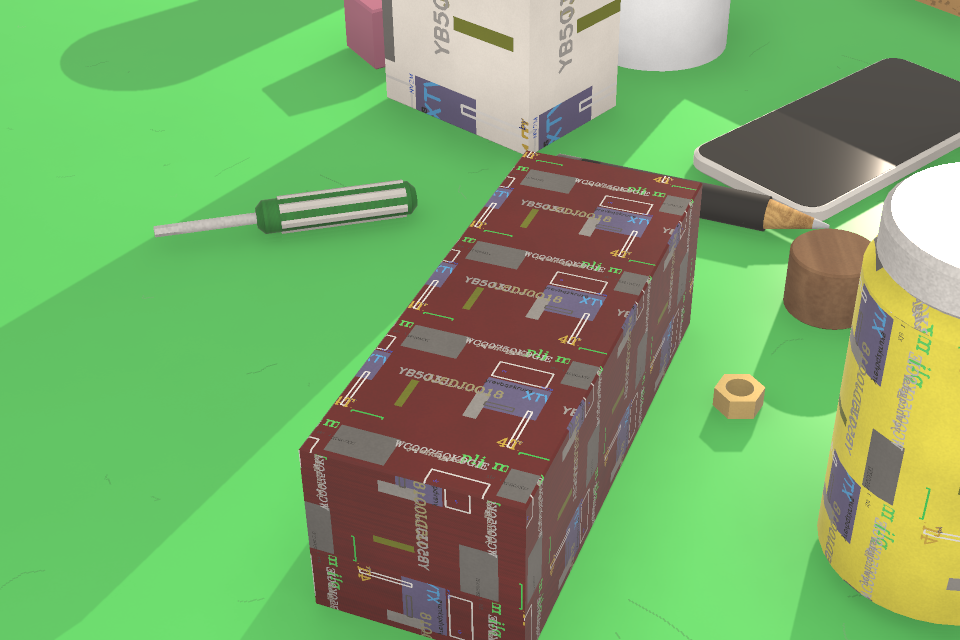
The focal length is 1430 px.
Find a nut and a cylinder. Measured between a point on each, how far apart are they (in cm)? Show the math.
Nut: at (738, 396), depth ≈ 51.8 cm
Cylinder: at (824, 277), depth ≈ 55.0 cm
Difference in the image plane ≈ 5.9 cm
Depth difference = 55.0 − 51.8 = 3.2 cm
Total distance = √(difference in the image plane² + depth difference²) = √(5.9² + 3.2²) = 6.7 cm
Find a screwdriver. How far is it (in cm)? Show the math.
Pixel: (314, 210)
Edge pixels: (154, 232), (416, 196)
Apparent size = √((416 − 154)² + (232 − 196)²) = 264 px
Physical size ≈ 11.4 cm
Distance from the camera = focal length × physical size ÷ apparent size = 1430 × 11.4 ÷ 264 = 61.8 cm
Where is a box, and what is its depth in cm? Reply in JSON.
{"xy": [502, 404], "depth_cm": 42.6}
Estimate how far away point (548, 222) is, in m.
0.509
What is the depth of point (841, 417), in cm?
43.1
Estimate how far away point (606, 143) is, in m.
0.688
